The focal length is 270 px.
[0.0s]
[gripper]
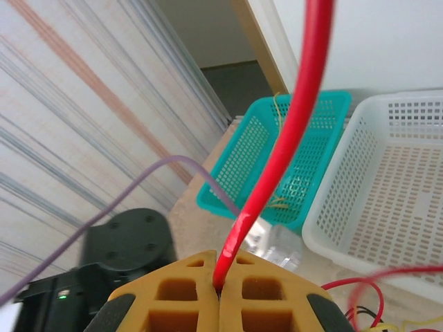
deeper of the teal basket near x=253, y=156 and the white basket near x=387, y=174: the teal basket
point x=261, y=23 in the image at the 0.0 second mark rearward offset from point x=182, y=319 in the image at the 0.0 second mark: 62 centimetres
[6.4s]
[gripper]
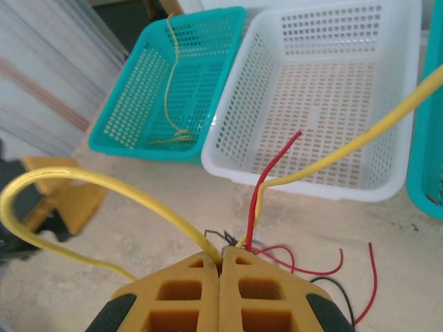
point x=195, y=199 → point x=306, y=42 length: 37 centimetres
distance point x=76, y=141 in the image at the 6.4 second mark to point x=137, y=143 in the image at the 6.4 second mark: 28 centimetres
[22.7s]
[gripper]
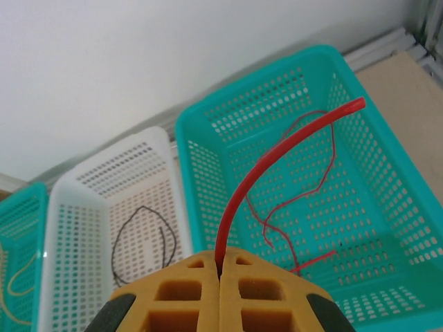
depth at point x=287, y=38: 50 centimetres
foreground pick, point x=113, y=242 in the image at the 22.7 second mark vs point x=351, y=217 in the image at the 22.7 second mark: point x=351, y=217 in the image at the 22.7 second mark
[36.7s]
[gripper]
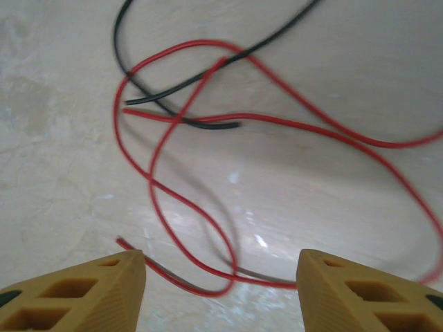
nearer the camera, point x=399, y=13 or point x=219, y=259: point x=399, y=13
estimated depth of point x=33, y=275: 23 centimetres
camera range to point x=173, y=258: 19 centimetres
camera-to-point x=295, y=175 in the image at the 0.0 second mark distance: 65 centimetres
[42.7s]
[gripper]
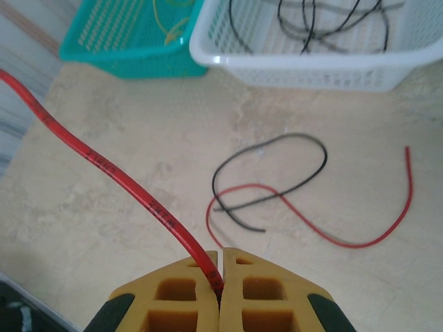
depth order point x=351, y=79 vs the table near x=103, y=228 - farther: the table near x=103, y=228
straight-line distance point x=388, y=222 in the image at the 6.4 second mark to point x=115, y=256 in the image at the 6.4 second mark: 47 centimetres
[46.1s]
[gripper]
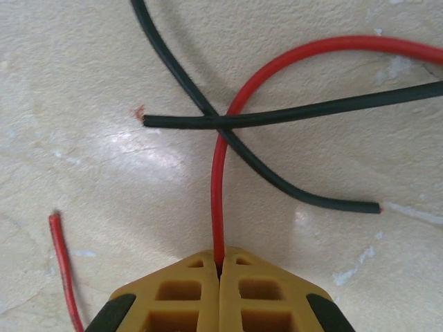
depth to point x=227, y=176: 8 centimetres
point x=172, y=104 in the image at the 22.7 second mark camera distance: 57 centimetres
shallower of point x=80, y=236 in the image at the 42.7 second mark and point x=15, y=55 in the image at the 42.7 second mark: point x=80, y=236 in the image at the 42.7 second mark
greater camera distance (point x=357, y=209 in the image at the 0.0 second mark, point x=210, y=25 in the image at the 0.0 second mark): point x=210, y=25 in the image at the 0.0 second mark
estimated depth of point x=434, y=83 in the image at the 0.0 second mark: 57 centimetres
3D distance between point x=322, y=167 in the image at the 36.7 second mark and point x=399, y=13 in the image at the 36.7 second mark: 9 centimetres
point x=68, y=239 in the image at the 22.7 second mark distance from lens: 48 centimetres
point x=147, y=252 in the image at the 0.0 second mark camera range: 19 centimetres
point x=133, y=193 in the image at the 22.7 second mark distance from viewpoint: 55 centimetres
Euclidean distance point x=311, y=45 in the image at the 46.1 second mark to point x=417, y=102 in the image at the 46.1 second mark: 3 centimetres
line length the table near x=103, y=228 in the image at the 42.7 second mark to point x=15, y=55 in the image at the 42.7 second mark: 49 centimetres
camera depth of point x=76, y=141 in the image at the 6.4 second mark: 78 centimetres
